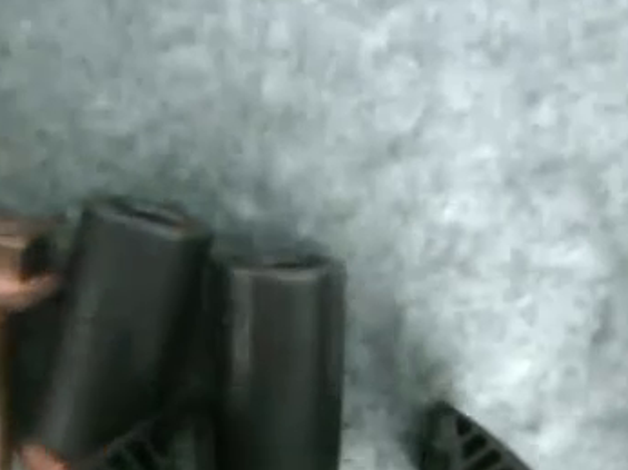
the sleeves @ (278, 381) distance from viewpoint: 11 cm.
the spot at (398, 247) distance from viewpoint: 11 cm.
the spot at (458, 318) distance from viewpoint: 12 cm.
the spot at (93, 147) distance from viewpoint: 11 cm.
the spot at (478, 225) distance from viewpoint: 11 cm.
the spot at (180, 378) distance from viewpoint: 11 cm.
